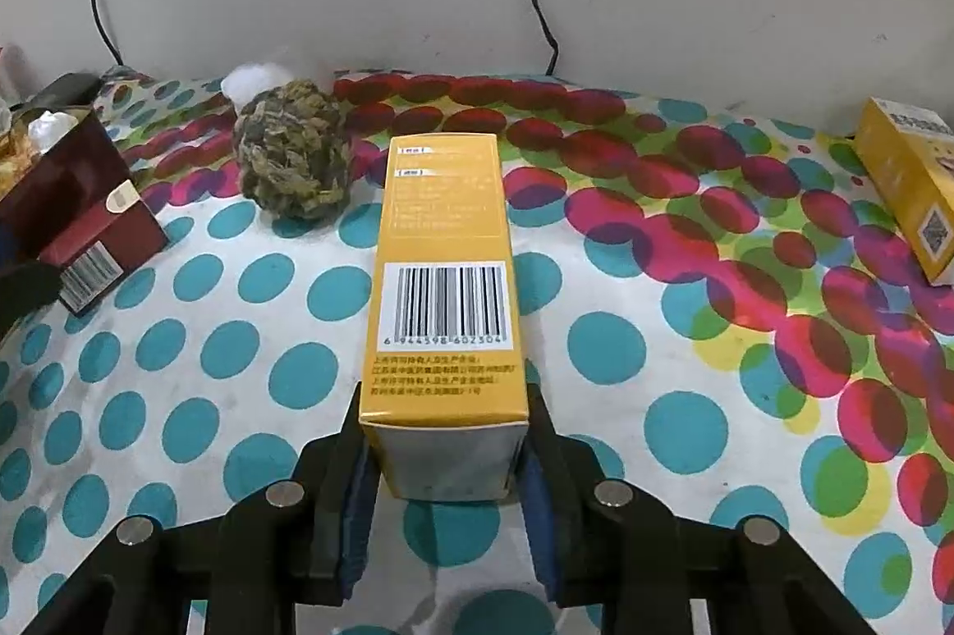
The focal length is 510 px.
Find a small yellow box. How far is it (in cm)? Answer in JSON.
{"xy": [444, 406], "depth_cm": 8.5}
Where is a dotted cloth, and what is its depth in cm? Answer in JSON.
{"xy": [731, 321], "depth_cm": 13.9}
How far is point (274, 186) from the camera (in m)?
0.179
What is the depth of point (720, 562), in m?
0.061
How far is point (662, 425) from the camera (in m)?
0.123
